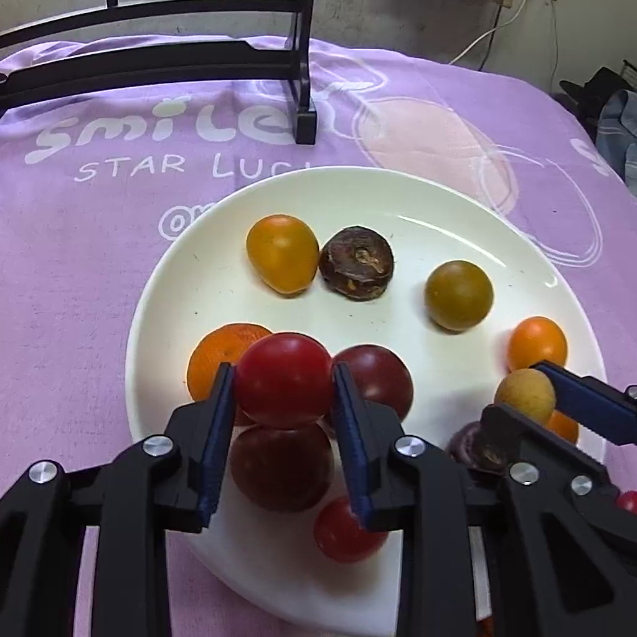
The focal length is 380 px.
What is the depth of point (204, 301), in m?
0.196
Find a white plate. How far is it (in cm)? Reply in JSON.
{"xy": [202, 284], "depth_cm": 19.7}
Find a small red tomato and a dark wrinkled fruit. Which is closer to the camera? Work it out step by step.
Small red tomato: at (341, 538), depth ≈ 11.7 cm
Dark wrinkled fruit: at (355, 262), depth ≈ 20.3 cm
Comparison: 11.7 < 20.3
Answer: small red tomato
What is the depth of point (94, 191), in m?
0.248
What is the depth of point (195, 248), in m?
0.195
